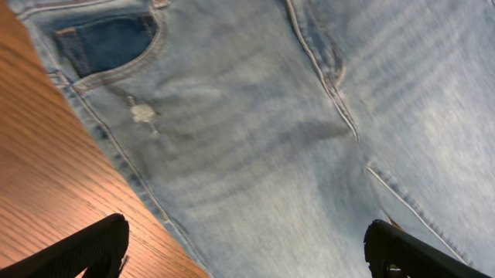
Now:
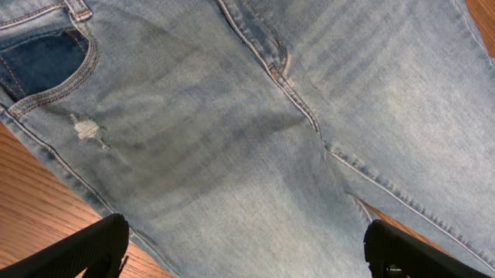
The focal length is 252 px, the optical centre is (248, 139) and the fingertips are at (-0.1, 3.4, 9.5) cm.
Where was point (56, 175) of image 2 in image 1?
[104, 154]
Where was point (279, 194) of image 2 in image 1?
[311, 200]
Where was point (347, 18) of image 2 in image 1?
[402, 39]
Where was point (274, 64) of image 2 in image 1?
[329, 74]
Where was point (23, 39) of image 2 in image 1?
[99, 18]
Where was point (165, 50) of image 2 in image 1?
[231, 47]
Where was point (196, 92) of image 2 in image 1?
[251, 91]
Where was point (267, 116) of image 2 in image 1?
[314, 123]
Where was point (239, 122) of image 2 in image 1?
[286, 125]
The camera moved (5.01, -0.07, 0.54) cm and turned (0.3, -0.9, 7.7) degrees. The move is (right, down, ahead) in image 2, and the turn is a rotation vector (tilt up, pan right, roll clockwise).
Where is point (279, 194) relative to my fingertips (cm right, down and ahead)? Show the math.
Match in image 1: (311, 200)
Lens distortion: small
With the camera's turn undone = (311, 200) rotated by (-0.3, 0.9, -7.7) degrees = (323, 192)
Parallax in x = 323 − 279 = 44 px
Pixels from centre = 323 − 248 = 75 px
Depth = (focal length × move right − pixels from centre × move ahead) ÷ parallax = (252 × 5.01 − 75 × 0.54) ÷ 44 = (1262.52 − 40.5) ÷ 44 = 1222.02 ÷ 44 = 27.8 cm
Right of the camera = (x − centre x) × depth ÷ focal length = (279 − 248) × 27.8 ÷ 252 = 3.4 cm
Down from the camera = (y − centre y) × depth ÷ focal length = (194 − 139) × 27.8 ÷ 252 = 6.1 cm
Offset = (right, down, depth) − fingertips = (3.4, 6.1, 27.8) − (-0.1, 3.4, 9.5) = (3.5, 2.7, 18.3) cm
Between the fingers? no
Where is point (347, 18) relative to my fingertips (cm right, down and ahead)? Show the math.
Match in image 1: (402, 39)
Lens distortion: small
With the camera's turn undone = (402, 39) rotated by (-0.3, 0.9, -7.7) degrees = (392, 19)
Parallax in x = 392 − 347 = 45 px
Pixels from centre = 392 − 248 = 144 px
Depth = (focal length × move right − pixels from centre × move ahead) ÷ parallax = (252 × 5.01 − 144 × 0.54) ÷ 45 = (1262.52 − 77.76) ÷ 45 = 1184.76 ÷ 45 = 26.3 cm
Right of the camera ≈ 10.4 cm
Down from the camera ≈ -12.7 cm
Offset = (right, down, depth) − fingertips = (10.4, -12.7, 26.3) − (-0.1, 3.4, 9.5) = (10.5, -16.1, 16.8) cm
Between the fingers? no
